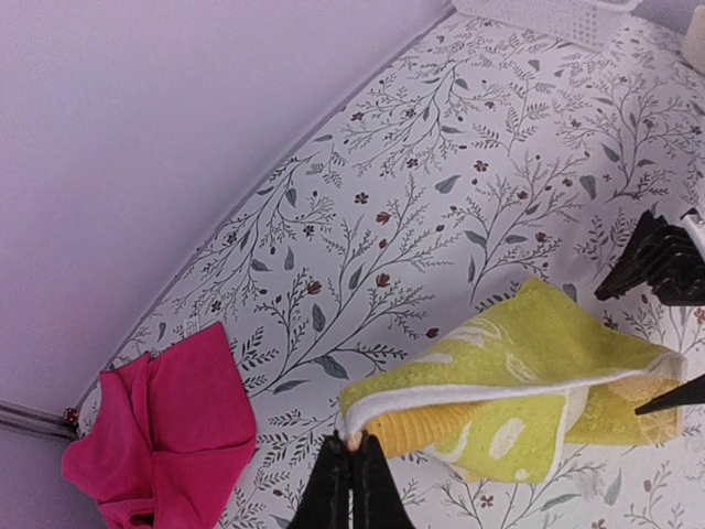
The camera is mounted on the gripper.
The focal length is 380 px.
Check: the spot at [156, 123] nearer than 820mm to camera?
yes
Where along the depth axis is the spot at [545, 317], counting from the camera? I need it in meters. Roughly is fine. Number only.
0.27
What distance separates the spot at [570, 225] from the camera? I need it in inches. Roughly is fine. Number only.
13
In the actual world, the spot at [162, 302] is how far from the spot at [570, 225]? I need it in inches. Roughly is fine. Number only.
20
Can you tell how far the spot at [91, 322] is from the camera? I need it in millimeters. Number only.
421
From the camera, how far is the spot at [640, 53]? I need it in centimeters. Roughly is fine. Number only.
40
